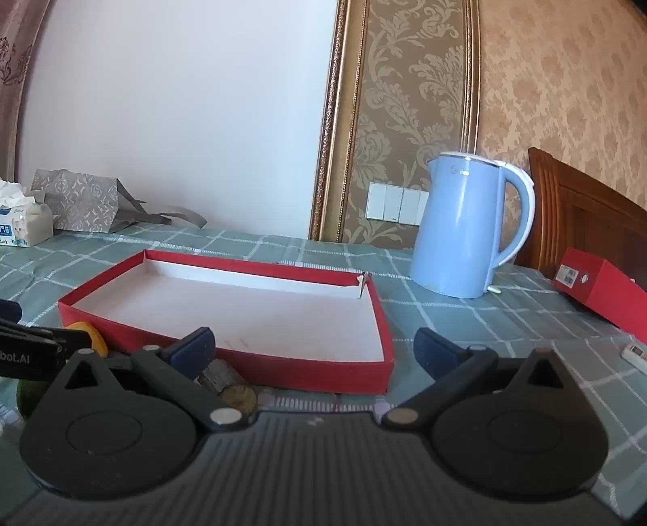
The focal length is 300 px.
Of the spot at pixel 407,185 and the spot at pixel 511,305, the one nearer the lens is the spot at pixel 511,305.
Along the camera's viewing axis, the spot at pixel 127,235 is 529 millimeters out.
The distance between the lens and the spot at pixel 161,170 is 794 millimeters.
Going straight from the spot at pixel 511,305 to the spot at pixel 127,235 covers 734 millimeters.
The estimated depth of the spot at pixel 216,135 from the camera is 771 millimeters.
